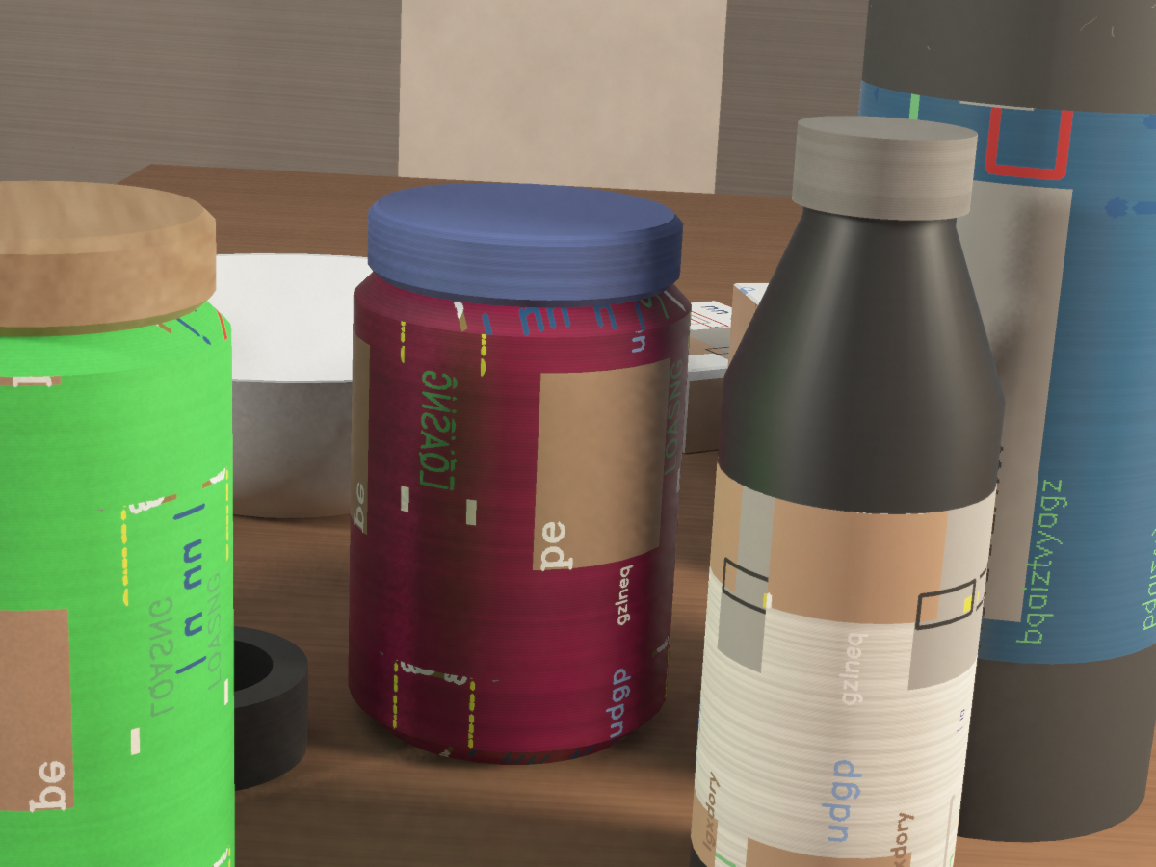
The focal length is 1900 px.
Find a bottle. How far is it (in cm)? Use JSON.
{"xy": [852, 519], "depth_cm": 31.3}
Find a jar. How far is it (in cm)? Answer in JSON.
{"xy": [515, 467], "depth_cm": 39.0}
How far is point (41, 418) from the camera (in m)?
0.286
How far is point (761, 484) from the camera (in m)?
0.320
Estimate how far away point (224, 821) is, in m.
0.333
